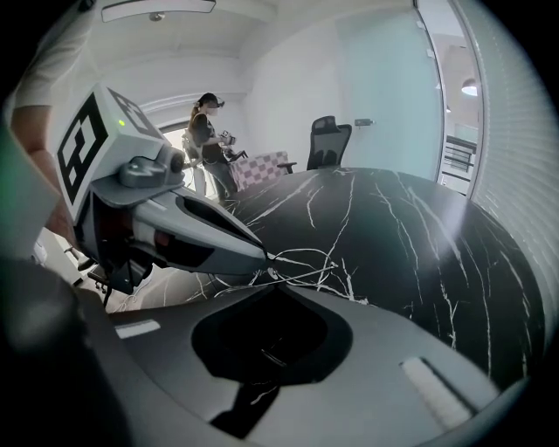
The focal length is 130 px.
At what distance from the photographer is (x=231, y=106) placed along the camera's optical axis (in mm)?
2218

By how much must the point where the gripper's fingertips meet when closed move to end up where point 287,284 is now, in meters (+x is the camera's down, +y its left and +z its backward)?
(0.016, -0.016, -0.029)

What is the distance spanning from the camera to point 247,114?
7.628 feet

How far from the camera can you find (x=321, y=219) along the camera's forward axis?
8.92 inches

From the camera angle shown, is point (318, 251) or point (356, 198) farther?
point (356, 198)

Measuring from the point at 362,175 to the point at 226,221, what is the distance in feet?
1.533

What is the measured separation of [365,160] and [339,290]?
1666mm

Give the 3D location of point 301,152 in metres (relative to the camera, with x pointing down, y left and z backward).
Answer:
(-1.064, -0.342, -1.890)

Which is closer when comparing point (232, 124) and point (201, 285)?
point (201, 285)

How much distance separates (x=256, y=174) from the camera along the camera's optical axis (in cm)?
134.5

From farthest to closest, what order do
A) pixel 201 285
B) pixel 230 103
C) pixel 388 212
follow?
pixel 230 103
pixel 388 212
pixel 201 285

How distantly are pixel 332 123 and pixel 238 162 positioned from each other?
3.275ft

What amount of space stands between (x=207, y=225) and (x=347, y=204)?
25.8 cm

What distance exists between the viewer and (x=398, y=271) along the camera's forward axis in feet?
0.371

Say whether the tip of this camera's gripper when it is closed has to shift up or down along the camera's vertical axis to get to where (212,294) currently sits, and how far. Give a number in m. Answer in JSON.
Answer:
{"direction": "down", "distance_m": 0.034}

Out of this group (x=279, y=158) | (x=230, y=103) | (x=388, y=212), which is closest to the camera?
(x=388, y=212)

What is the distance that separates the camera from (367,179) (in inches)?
14.51

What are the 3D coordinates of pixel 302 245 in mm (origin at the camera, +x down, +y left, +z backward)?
(35, -32, -182)

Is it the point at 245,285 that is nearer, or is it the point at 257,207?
the point at 245,285

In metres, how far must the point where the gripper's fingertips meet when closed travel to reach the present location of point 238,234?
0.054

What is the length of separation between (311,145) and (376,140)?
2.384 ft

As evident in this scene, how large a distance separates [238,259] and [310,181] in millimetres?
393

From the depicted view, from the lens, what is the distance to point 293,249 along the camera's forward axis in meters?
0.179

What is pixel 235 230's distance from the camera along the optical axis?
0.122 meters

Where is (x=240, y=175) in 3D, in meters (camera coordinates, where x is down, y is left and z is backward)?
(-0.446, 0.384, -1.234)

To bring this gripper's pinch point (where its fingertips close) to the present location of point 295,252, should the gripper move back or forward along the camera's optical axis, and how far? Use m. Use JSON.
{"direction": "forward", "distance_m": 0.066}

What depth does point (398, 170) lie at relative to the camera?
1054 mm
